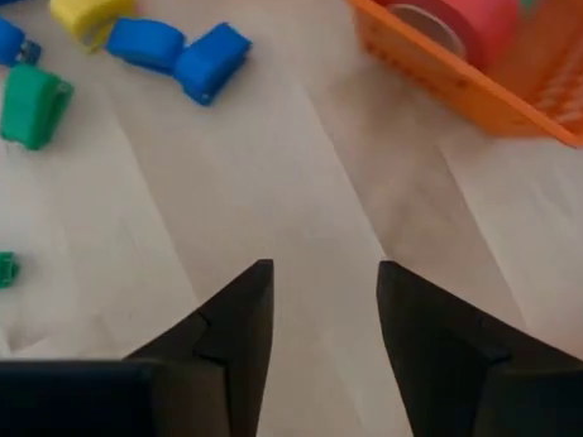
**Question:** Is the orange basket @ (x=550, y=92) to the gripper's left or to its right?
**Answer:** right

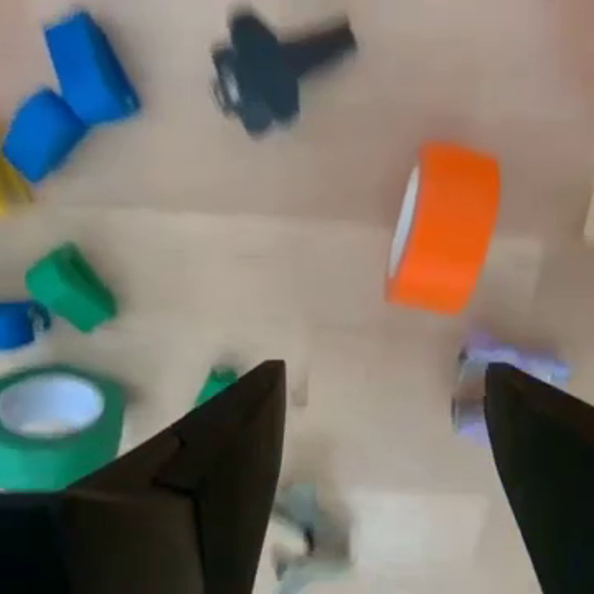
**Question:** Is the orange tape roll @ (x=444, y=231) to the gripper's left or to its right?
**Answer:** right

